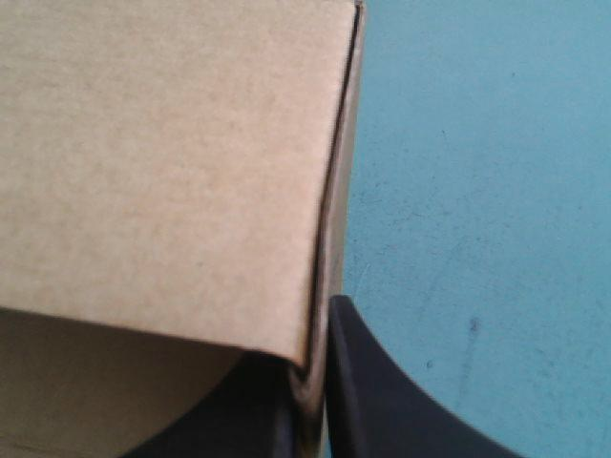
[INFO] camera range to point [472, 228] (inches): 12.6
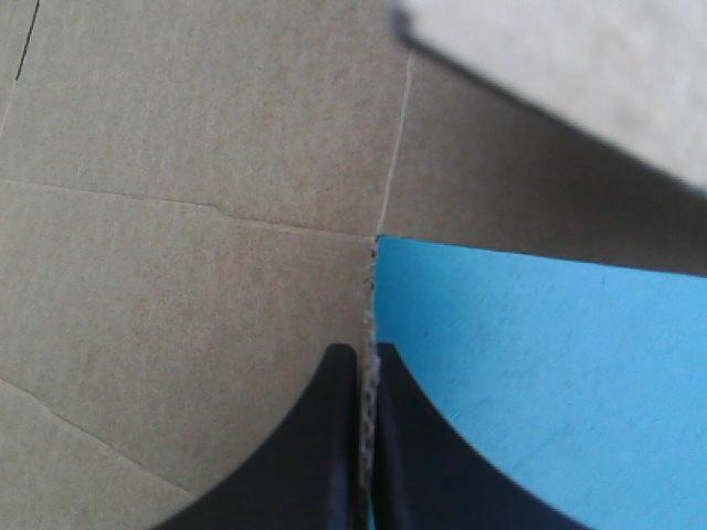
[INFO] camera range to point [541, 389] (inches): 12.7
